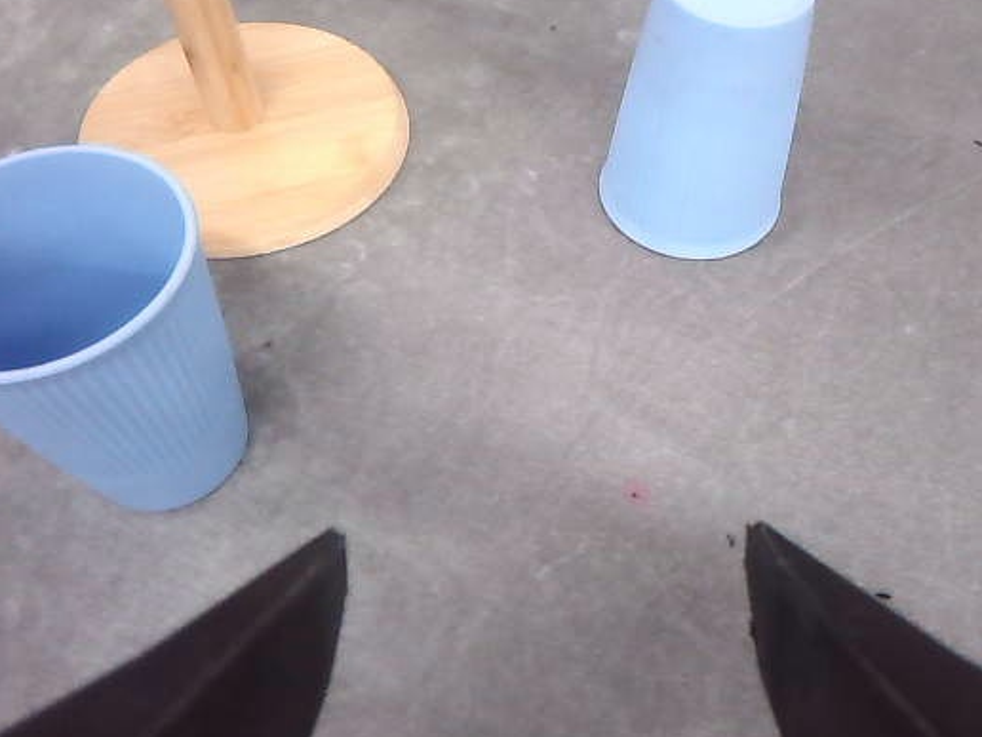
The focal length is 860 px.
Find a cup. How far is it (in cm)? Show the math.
Pixel: (75, 322)
Edge pixels: (28, 151), (107, 496)
Span in the image = sqrt((107 - 28)^2 + (496 - 151)^2) = 354 px
Actual span: about 11.0 cm
Depth = focal length * actual span / span in the image = 860 * 11.0 / 354 = 26.7 cm
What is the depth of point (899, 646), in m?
0.090
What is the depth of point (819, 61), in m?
0.454
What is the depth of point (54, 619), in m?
0.283
